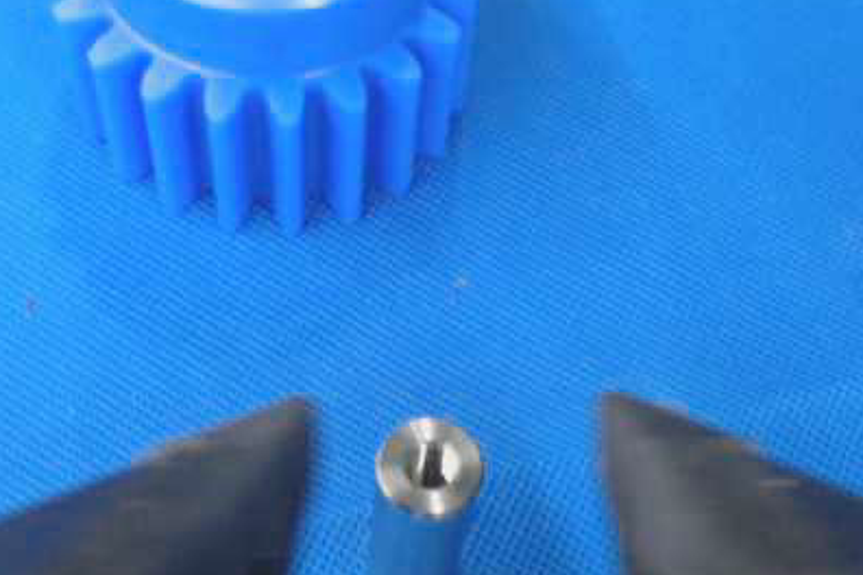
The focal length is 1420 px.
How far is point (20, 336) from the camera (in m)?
0.21
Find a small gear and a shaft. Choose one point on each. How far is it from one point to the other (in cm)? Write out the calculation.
Small gear: pixel (264, 20), depth ~ 19.4 cm
Shaft: pixel (421, 525), depth ~ 15.3 cm
Offset across the image ~ 6.9 cm
Depth offset = 19.4 - 15.3 = 4.1 cm
Total distance = sqrt(offset across the image**2 + depth offset**2) = sqrt(6.9**2 + 4.1**2) = 8.0 cm
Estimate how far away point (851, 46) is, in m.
0.25
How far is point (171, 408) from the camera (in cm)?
20.6
